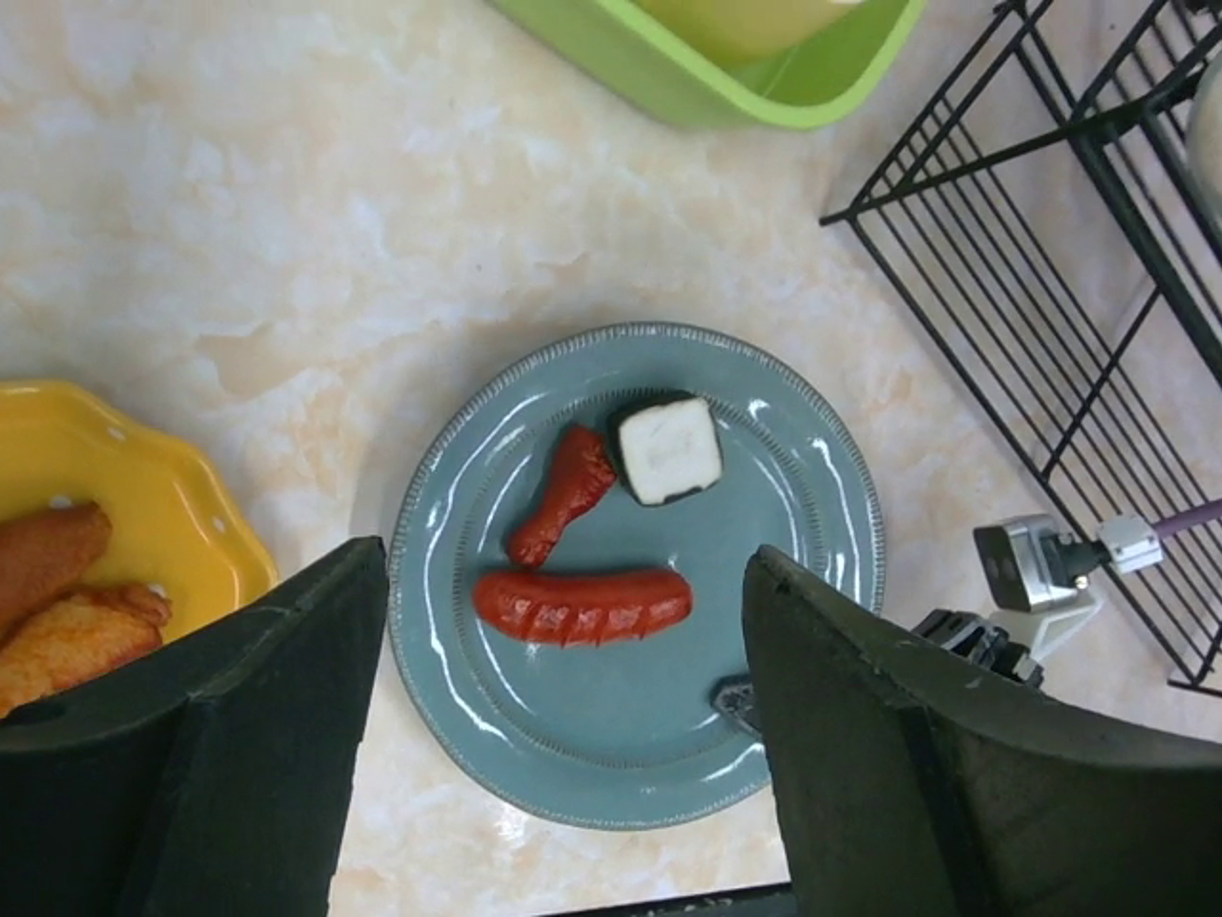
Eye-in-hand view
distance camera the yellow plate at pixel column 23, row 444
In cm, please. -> 29 cm
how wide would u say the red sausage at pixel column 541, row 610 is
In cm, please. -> 3 cm
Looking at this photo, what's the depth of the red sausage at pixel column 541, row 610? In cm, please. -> 34 cm
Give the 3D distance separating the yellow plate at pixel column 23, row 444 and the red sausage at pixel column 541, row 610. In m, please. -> 0.20 m
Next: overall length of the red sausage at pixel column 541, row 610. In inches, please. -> 4 in
